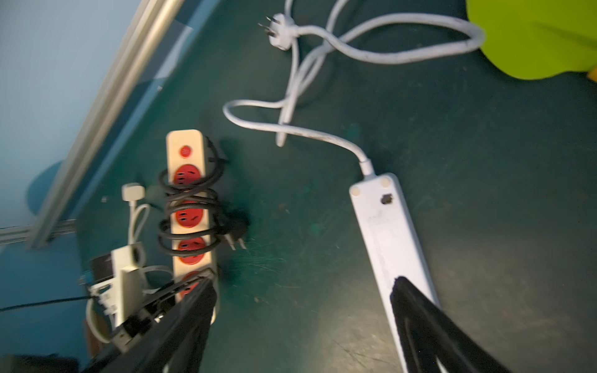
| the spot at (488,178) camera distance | 178 millimetres |
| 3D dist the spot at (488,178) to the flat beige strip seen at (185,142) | 329 millimetres |
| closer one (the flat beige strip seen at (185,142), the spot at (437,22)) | the spot at (437,22) |
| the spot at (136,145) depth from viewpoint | 478 millimetres |
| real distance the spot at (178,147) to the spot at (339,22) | 245 millimetres |
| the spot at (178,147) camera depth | 274 millimetres |
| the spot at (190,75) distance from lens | 383 millimetres |
